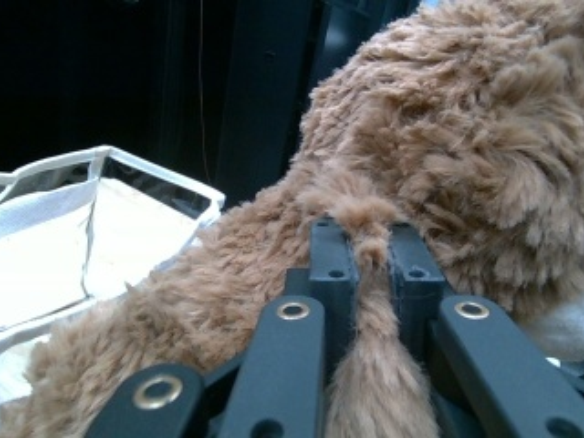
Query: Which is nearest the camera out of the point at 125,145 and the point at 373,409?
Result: Looks like the point at 373,409.
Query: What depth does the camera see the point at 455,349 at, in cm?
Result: 6.0 centimetres, roughly.
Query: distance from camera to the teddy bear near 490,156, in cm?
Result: Its depth is about 8.6 centimetres.
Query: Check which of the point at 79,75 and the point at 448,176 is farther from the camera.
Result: The point at 79,75, by depth.
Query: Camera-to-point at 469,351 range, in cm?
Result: About 5.7 centimetres from the camera.
